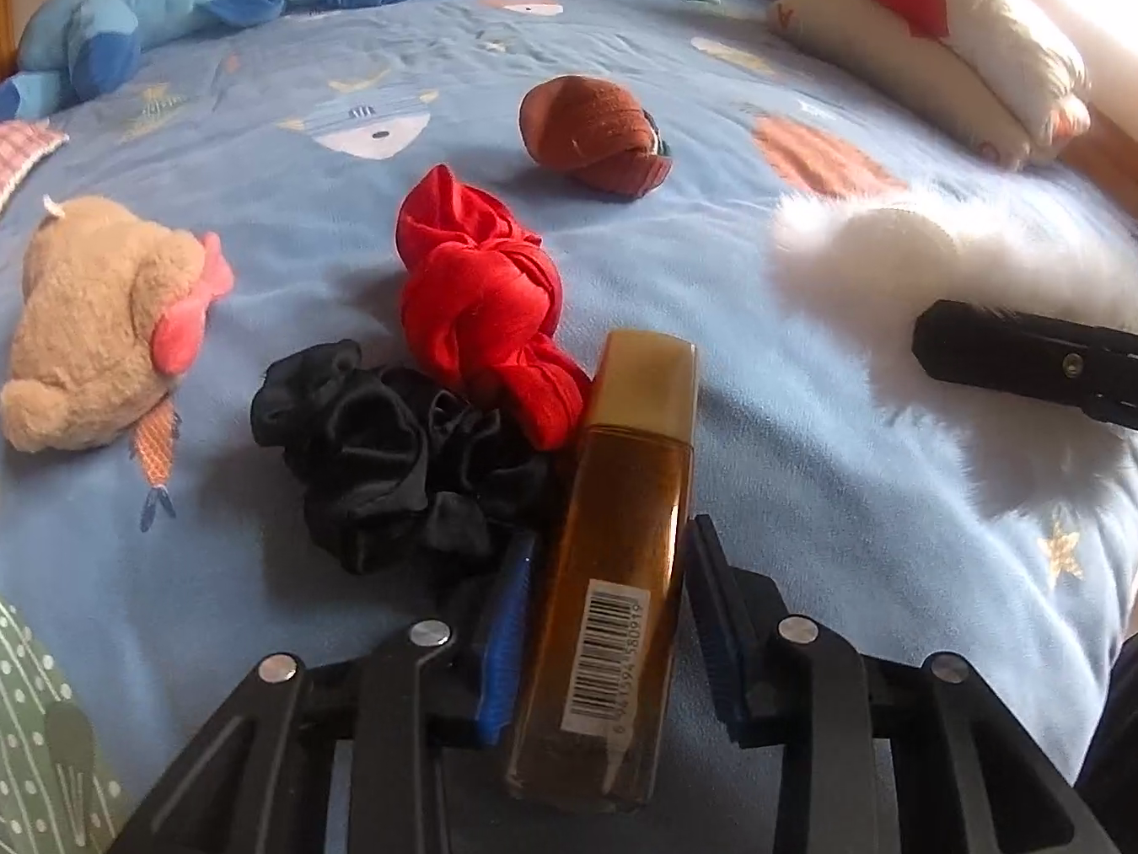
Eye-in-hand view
[request] Let's figure out how wide the brown bottle is.
[reply] 2.7 cm
[request] Which is further off, the brown bottle or the bed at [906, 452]?
[reply] the bed
